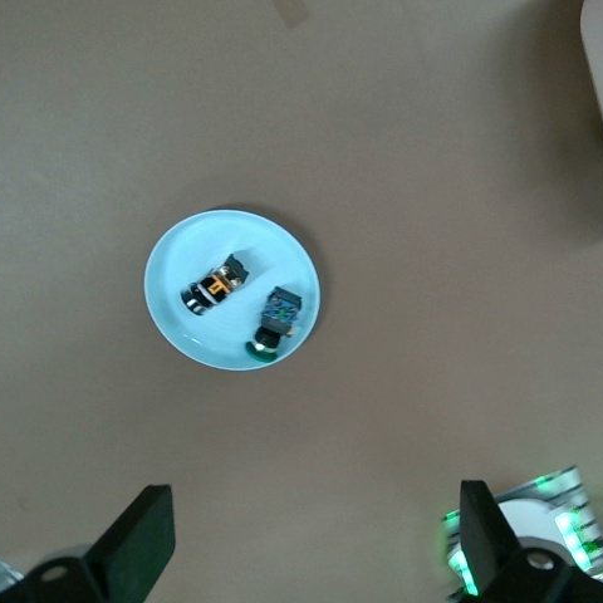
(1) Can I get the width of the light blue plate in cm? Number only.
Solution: 18.6
